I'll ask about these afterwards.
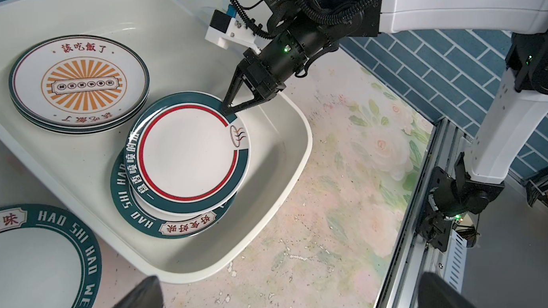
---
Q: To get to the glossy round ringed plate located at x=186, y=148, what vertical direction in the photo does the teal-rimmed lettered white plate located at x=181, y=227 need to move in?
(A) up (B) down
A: (A)
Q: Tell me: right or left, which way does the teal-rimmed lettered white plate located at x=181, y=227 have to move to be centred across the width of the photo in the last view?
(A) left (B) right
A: (B)
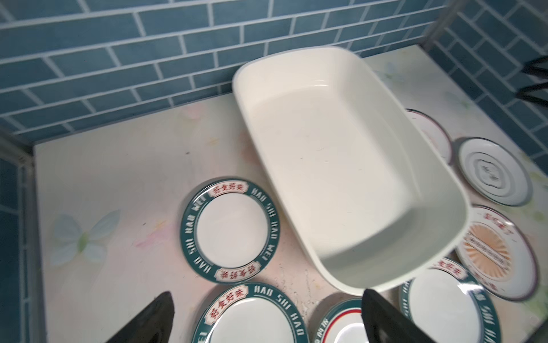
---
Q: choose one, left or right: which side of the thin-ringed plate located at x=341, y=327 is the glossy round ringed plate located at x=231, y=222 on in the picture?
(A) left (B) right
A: (A)
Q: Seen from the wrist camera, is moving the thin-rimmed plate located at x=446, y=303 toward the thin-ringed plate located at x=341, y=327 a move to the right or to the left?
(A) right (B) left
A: (B)
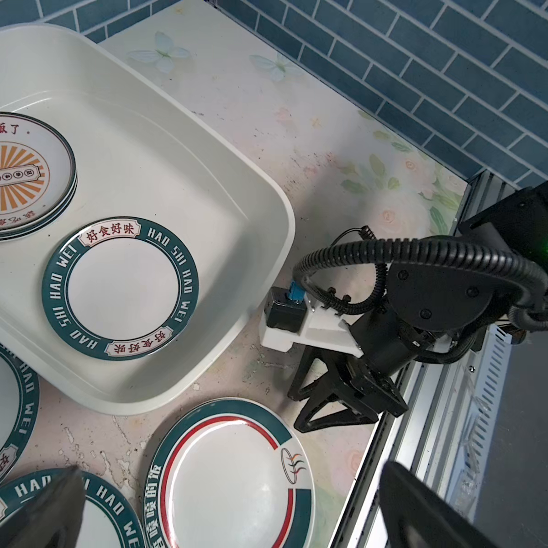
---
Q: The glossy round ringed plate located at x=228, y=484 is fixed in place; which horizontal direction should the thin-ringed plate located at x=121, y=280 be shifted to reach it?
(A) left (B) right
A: (B)
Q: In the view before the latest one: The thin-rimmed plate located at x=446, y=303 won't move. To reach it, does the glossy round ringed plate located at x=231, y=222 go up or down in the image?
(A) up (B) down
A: (B)
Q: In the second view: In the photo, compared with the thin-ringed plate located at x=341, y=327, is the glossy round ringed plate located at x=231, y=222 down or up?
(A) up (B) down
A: (A)
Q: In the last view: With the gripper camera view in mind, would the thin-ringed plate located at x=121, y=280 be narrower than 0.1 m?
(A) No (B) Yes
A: (A)
